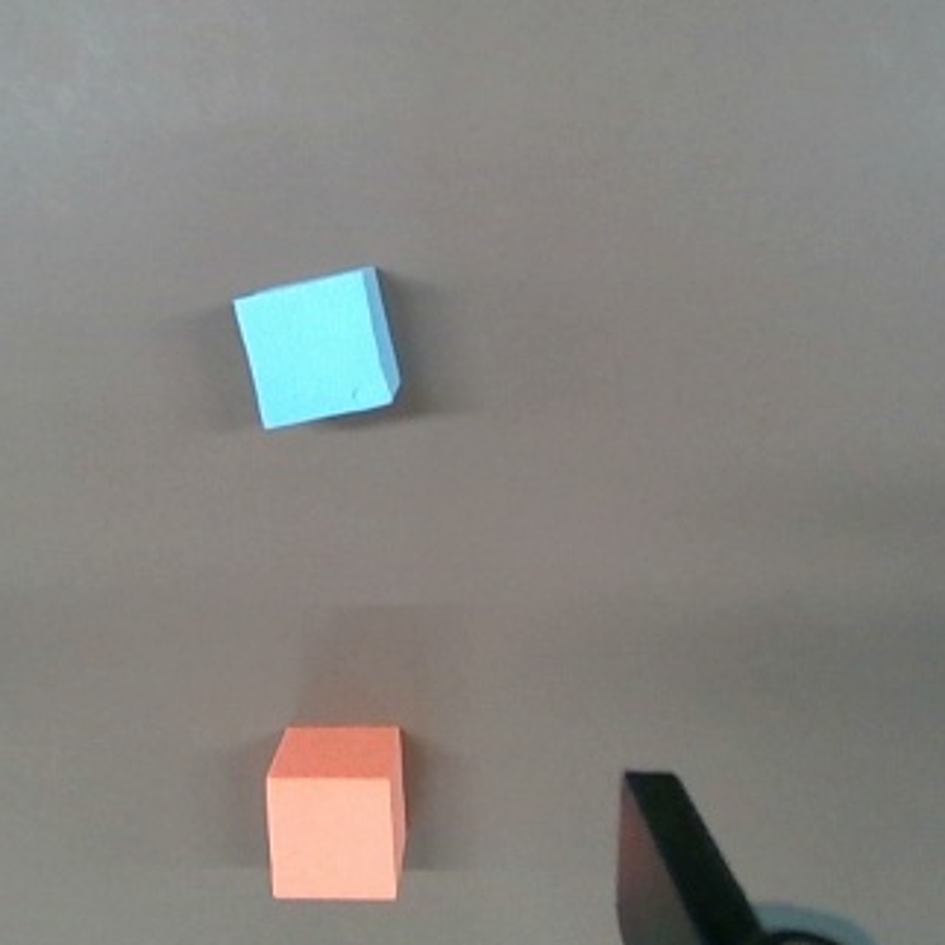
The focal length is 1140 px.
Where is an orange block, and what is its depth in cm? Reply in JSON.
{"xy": [338, 787], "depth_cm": 54.2}
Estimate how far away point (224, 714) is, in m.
0.603
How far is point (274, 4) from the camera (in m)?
0.544
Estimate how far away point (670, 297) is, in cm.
54.8
